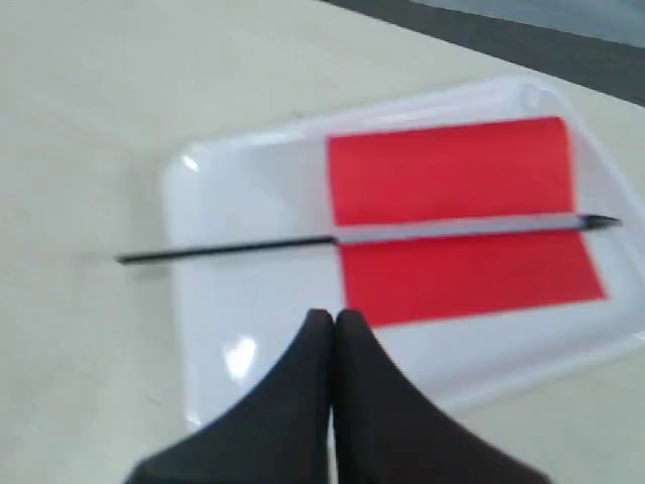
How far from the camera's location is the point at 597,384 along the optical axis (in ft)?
0.794

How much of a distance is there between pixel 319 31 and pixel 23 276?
0.838 ft

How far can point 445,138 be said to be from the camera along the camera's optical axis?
1.028 ft

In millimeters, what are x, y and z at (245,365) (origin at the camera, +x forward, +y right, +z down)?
(243, -37, 70)

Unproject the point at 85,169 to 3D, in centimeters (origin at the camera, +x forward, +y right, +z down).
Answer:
(30.5, -14.4, -3.2)

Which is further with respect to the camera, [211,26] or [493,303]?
[211,26]

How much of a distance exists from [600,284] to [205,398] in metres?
0.213

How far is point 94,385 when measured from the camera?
0.771ft

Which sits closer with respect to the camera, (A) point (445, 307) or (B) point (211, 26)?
(A) point (445, 307)

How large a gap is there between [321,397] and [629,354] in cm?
23.3

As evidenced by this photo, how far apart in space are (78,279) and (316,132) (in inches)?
6.44

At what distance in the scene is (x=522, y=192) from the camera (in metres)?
0.296

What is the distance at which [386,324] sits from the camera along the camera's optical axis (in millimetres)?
256

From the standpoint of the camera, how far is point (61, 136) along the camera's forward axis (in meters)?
0.320

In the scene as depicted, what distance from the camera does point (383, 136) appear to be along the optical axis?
0.313 metres

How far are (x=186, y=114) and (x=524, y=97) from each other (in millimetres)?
226

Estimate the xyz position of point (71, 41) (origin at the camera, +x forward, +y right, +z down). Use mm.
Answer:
(371, -185, -133)

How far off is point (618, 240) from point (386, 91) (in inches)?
6.63

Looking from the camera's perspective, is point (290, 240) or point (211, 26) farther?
point (211, 26)

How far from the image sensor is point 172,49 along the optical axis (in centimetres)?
36.5

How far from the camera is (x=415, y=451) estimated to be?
62 millimetres
